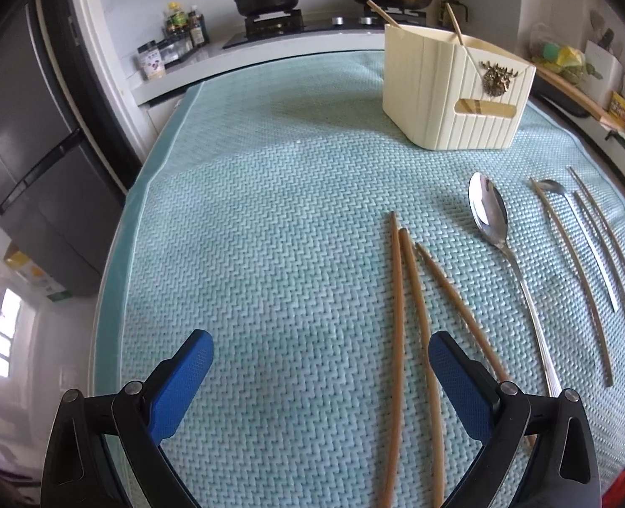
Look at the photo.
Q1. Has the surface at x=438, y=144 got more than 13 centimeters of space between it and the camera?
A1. Yes

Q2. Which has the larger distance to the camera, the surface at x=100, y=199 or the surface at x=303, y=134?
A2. The surface at x=100, y=199

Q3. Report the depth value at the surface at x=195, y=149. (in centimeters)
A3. 30.2 centimeters

